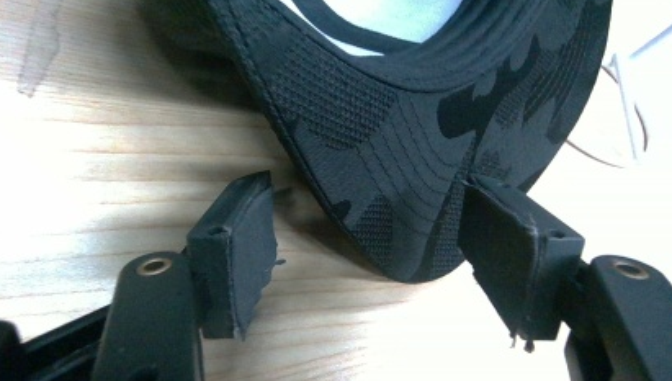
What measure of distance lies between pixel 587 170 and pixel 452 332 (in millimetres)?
148

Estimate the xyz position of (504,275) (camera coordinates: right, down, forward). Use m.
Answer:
(0.038, 0.019, 0.081)

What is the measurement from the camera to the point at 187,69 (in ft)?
0.475

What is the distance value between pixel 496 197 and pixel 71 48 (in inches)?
6.03

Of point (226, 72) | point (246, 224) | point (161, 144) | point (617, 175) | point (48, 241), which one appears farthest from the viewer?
point (617, 175)

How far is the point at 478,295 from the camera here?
0.146m

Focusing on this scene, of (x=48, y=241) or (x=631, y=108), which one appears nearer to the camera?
(x=48, y=241)

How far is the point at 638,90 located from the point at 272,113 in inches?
13.42

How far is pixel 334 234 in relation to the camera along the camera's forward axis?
0.444 ft

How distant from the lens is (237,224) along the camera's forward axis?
0.074m

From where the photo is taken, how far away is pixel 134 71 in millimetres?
136

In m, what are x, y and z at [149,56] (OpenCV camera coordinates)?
(-0.075, -0.054, 0.141)

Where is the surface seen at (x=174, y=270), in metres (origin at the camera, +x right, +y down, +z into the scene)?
(-0.030, 0.015, 0.066)

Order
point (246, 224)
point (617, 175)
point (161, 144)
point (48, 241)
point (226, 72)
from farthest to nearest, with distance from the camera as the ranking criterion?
point (617, 175) → point (226, 72) → point (161, 144) → point (48, 241) → point (246, 224)

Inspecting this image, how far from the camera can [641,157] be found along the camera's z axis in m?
0.237

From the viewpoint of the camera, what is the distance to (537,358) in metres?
0.141

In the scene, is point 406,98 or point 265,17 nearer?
point 265,17

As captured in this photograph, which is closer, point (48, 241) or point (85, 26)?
point (48, 241)

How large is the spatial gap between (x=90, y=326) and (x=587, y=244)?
0.211 m

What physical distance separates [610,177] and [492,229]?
18.7cm

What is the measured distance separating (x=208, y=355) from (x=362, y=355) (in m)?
0.049

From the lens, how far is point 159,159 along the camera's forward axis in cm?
12.3

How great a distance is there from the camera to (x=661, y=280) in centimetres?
6.2
